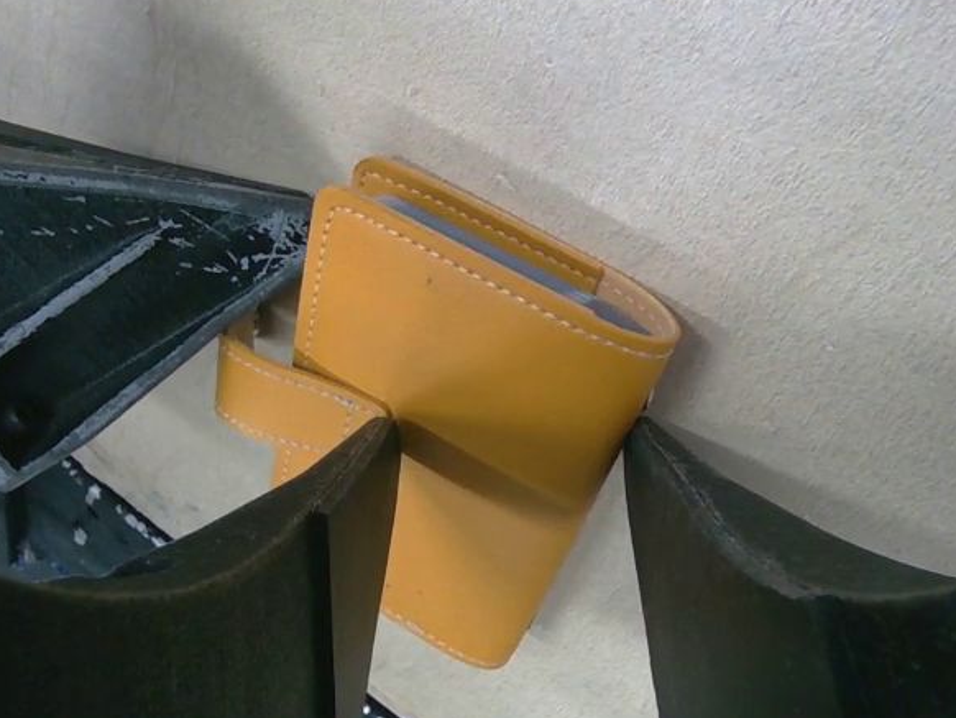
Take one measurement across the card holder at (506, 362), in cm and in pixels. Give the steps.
Physical span ≈ 7.0 cm
Edges: (297, 338), (595, 495)
Span in pixels = √((595 − 297)² + (495 − 338)²) = 337 px
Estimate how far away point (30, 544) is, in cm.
30.4
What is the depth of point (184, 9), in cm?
16.6
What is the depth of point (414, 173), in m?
0.148
